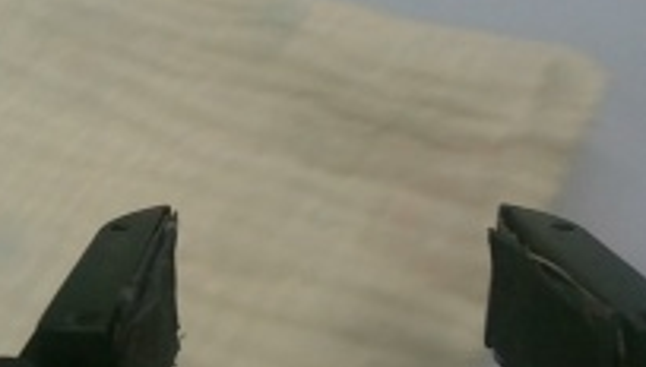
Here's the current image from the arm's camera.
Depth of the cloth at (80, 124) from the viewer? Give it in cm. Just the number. 18
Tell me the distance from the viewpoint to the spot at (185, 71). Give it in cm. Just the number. 19
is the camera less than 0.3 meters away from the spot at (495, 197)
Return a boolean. true
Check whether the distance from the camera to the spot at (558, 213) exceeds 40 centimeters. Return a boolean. false
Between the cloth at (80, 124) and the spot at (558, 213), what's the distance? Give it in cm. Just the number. 12
